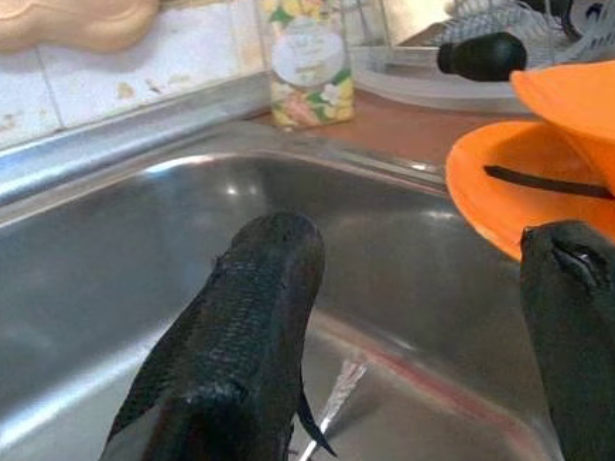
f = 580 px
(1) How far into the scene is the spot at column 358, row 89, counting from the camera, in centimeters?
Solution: 59.5
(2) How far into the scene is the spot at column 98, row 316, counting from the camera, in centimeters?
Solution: 45.3
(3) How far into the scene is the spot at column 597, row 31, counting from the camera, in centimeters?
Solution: 54.9
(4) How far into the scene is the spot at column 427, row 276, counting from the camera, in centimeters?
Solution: 39.2
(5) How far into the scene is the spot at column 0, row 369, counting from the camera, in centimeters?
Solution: 41.7
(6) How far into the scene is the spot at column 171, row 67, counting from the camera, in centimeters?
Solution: 54.3
